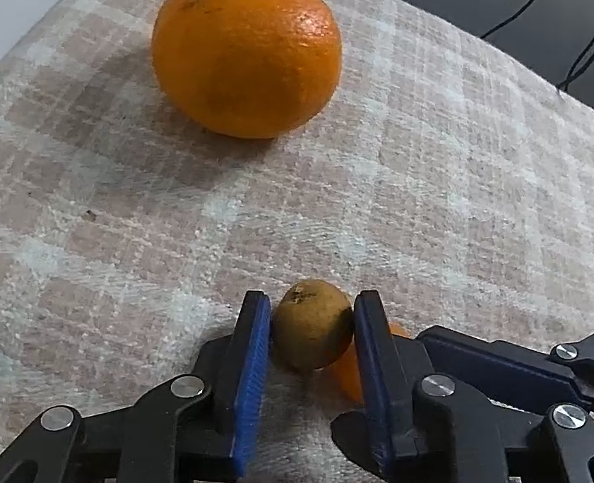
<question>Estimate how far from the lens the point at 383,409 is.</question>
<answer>It's roughly 3.1 in from the lens.</answer>
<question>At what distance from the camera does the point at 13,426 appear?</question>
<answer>The depth is 3.7 in.</answer>
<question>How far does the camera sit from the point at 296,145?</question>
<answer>Looks like 6.8 in.</answer>
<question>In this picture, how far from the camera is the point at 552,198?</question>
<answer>Approximately 8.6 in.</answer>
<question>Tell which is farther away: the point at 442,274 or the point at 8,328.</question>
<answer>The point at 442,274 is deeper.</answer>
